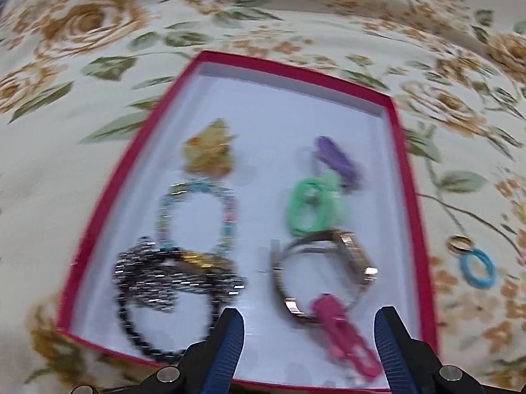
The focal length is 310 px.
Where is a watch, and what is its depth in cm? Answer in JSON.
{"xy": [319, 273], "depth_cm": 20.2}
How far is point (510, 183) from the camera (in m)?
0.325
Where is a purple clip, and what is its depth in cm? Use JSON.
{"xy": [337, 153], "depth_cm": 25.0}
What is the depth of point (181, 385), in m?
0.070
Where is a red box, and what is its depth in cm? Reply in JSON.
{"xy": [410, 192], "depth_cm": 23.7}
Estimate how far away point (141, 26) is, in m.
0.326
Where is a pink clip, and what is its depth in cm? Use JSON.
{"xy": [345, 335], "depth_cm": 16.9}
